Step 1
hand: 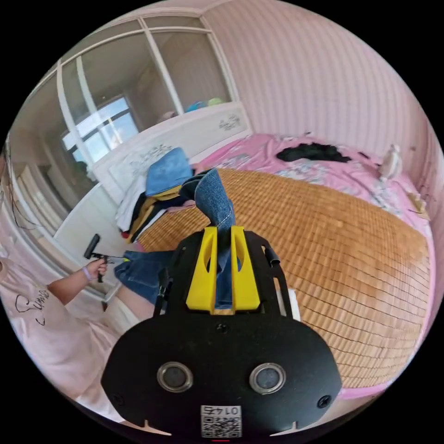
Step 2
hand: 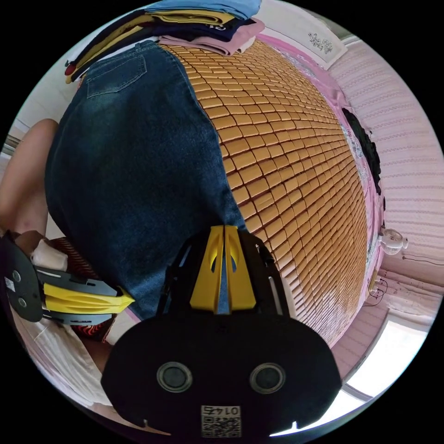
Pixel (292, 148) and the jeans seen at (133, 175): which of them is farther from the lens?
Pixel (292, 148).
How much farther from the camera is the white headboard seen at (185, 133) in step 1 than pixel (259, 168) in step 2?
85.4 cm.
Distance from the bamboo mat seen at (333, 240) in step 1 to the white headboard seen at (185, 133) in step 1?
143.5 cm.
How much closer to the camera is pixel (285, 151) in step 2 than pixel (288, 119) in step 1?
98.8 cm.
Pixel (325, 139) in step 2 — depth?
28.6 cm.
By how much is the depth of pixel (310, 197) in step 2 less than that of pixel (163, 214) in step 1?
57.9 cm.
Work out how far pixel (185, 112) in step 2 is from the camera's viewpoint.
13.8 cm.
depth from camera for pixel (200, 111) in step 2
14.2 cm.
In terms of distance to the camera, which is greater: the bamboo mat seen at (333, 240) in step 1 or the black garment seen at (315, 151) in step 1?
The black garment.
